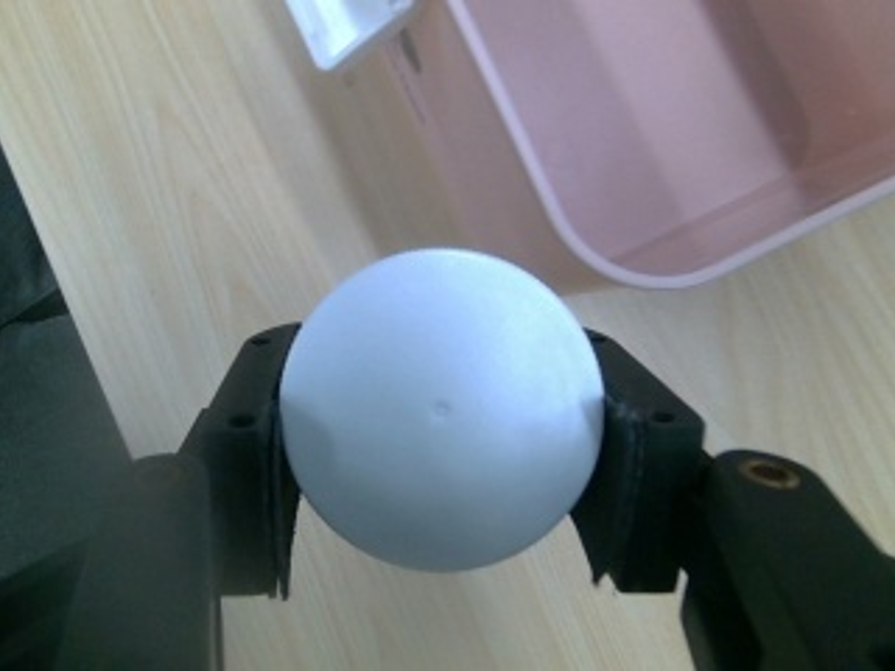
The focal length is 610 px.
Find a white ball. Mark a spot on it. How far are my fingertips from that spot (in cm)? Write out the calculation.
Where the fingertips would meet: at (416, 370), depth ≈ 11.2 cm
White ball: at (440, 392), depth ≈ 8.0 cm
Forward = object depth - fingertip depth = 8.0 - 11.2 = -3.2 cm
Right of the fingertips ≈ 0.1 cm
Down from the fingertips ≈ 0.1 cm
Total distance = √(forward² + right² + down²) = √((-3.2)² + 0.1² + 0.1²) = 3.2 cm
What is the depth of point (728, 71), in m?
0.247
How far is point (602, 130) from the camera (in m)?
0.250
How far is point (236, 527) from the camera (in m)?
0.076
